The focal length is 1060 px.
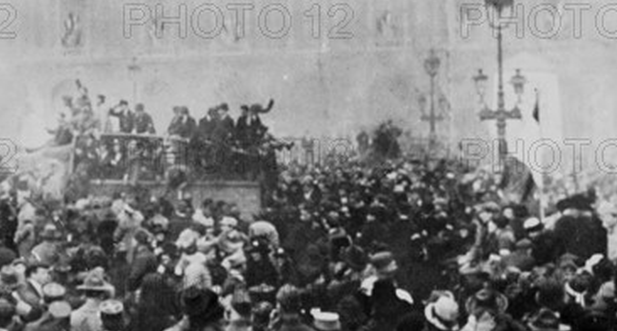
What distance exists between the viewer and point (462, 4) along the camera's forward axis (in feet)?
137

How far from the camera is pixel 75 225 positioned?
12.9 meters

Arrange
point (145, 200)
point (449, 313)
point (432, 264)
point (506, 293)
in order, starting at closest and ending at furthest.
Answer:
point (449, 313) → point (506, 293) → point (432, 264) → point (145, 200)

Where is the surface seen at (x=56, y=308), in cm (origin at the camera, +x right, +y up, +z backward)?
(-159, -90, -671)

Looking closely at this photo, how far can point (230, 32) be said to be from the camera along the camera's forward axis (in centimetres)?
4524

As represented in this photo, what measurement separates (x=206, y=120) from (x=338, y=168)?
4483mm

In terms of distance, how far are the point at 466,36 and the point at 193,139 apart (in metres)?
25.8

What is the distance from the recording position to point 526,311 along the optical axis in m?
7.40

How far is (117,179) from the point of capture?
64.8ft

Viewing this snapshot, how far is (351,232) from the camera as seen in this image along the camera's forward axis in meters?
12.7

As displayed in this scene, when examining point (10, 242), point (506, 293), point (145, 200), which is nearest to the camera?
point (506, 293)

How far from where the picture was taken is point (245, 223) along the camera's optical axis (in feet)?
43.0

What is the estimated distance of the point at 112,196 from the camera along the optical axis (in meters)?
19.2

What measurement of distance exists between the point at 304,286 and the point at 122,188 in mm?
11360

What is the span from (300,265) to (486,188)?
1045cm

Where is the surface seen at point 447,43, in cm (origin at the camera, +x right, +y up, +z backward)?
(569, 500, -4343)

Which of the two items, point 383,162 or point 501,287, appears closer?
point 501,287

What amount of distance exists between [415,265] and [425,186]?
839cm

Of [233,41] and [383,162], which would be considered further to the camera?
[233,41]

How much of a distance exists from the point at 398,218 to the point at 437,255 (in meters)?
3.09

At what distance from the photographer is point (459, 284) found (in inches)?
373

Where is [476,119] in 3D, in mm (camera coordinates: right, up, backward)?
(6719, 1860, -42632)

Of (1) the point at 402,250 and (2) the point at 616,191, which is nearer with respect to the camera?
(1) the point at 402,250
